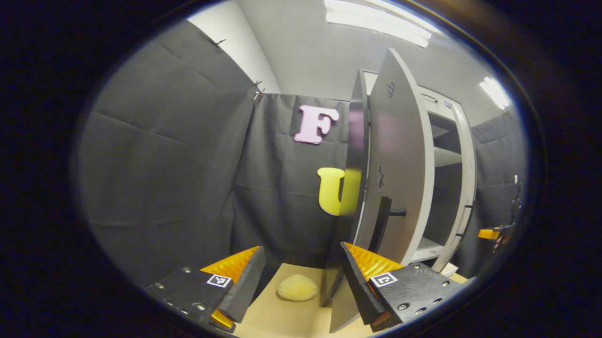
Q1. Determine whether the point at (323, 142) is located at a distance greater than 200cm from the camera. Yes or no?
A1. no

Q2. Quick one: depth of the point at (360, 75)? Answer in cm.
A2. I'd estimate 42.8cm.

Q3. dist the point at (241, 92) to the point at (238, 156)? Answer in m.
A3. Around 0.511m.

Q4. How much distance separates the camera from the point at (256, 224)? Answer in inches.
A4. The depth is 31.2in.

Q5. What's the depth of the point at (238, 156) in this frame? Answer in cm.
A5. Maybe 86.8cm.

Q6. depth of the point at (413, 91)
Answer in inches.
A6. Maybe 5.8in.

